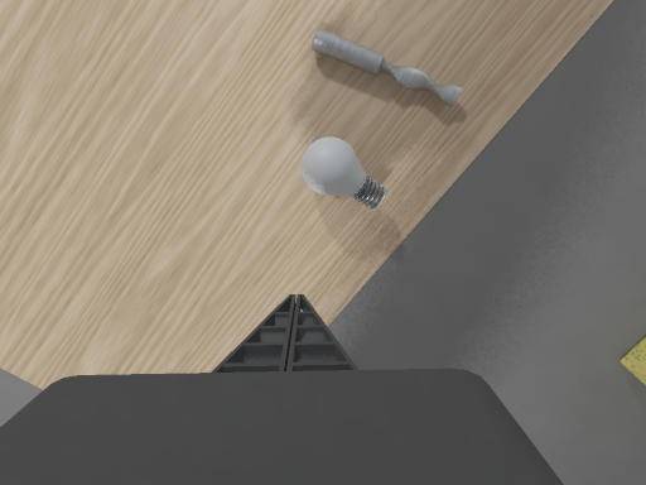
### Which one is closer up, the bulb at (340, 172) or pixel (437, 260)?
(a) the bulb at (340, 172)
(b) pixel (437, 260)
(a)

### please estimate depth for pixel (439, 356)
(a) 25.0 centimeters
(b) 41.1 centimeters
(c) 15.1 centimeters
(a)

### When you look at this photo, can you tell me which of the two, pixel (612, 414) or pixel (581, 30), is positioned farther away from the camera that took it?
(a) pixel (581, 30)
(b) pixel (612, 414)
(b)

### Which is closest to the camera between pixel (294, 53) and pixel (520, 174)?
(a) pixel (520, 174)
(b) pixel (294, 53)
(b)

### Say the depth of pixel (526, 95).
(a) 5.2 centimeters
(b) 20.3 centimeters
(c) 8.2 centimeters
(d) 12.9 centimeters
(b)

